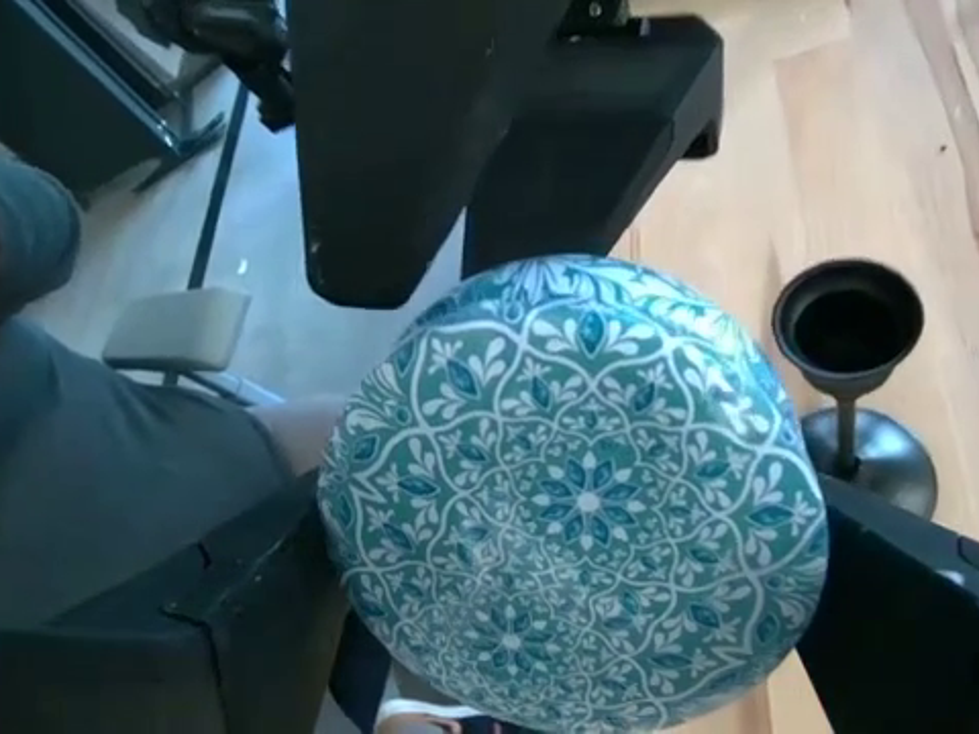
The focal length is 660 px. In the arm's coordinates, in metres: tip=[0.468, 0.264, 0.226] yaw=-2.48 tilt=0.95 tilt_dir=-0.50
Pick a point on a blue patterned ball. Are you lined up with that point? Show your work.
Blue patterned ball: pixel (570, 498)
Going straight down, the gripper lands at: (568, 476)
Gap right in the image ≈ 0.012 m
Gap up in the image ≈ -0.013 m
Image right, in the arm's axes = (cos(yaw), sin(yaw)) = (cos(-2.48), sin(-2.48)) = (-0.789, -0.614)
Image up, in the arm's axes = (-sin(yaw), cos(yaw)) = (0.614, -0.789)
Move = gap right × image right + gap up × image up = 0.012 × (-0.789, -0.614) + (-0.013) × (0.614, -0.789) = (-0.017, 0.003) m
Target = tip + move = (0.468, 0.264) + (-0.017, 0.003) = (0.451, 0.267) m
Distance to move = √((-0.017)² + 0.003²) = 0.017 m
Lined up (within 0.02 m)? 0.017 < 0.02, so yes
